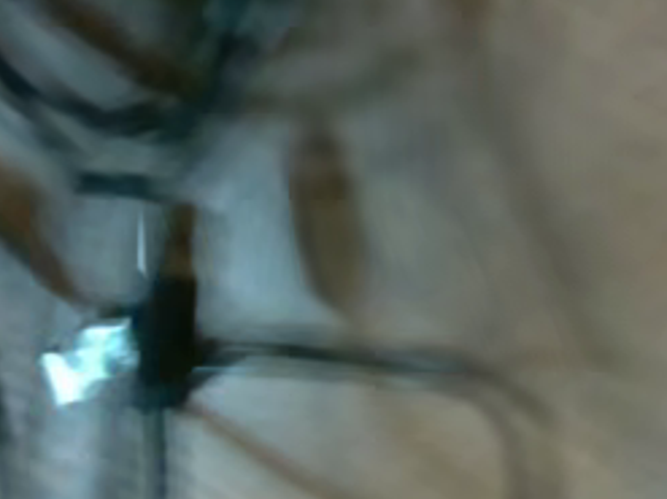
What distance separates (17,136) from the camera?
0.595 ft

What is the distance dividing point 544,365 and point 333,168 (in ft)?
0.166

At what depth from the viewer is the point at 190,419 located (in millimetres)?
182

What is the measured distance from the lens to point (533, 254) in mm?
146

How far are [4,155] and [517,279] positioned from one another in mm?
104

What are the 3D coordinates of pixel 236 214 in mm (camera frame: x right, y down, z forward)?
(-17, -6, 167)

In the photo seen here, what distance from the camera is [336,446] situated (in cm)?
17.0

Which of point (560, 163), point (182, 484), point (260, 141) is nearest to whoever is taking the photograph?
point (560, 163)

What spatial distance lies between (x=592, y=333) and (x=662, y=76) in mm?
43

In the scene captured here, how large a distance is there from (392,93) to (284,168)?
0.081 feet

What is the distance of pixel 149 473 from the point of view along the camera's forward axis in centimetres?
19.0

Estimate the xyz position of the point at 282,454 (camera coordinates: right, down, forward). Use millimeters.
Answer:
(-10, 41, 176)

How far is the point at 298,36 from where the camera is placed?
154 millimetres

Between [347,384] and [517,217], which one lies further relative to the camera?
[347,384]

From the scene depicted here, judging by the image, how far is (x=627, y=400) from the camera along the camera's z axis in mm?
145

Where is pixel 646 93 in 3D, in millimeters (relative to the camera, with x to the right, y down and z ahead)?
(49, -24, 133)

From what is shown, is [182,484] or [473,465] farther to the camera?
[182,484]

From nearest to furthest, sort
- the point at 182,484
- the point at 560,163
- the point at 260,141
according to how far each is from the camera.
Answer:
the point at 560,163 < the point at 260,141 < the point at 182,484

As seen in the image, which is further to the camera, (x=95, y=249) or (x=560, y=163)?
(x=95, y=249)

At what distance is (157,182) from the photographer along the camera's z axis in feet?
0.563

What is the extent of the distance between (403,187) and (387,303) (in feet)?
0.070

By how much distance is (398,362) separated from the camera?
0.161 m
